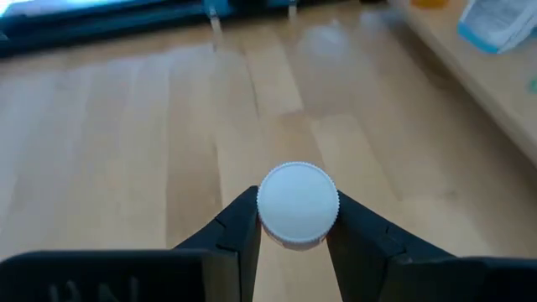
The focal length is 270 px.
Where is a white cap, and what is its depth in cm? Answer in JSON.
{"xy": [297, 193], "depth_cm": 8.7}
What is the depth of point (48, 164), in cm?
26.3
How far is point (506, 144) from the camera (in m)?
0.24
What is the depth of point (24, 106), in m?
0.31
